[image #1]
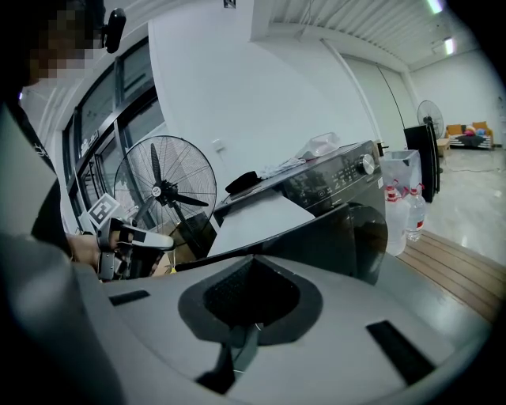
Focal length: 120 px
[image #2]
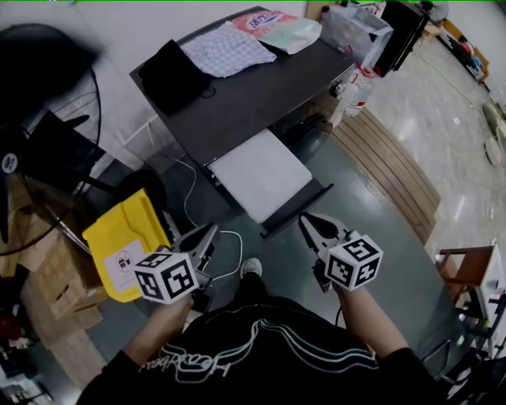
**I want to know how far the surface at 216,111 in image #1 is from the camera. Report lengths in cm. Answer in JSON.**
{"result_cm": 92.0}

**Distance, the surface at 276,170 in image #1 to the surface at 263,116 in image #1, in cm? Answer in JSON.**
{"result_cm": 80.2}

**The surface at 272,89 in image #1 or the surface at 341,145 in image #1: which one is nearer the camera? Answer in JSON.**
{"result": "surface at 341,145 in image #1"}

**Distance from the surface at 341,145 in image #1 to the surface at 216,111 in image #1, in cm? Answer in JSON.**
{"result_cm": 105.0}

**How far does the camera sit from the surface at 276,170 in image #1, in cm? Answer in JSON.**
{"result_cm": 49.0}

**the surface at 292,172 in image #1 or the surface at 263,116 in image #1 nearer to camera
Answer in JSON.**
{"result": "surface at 292,172 in image #1"}

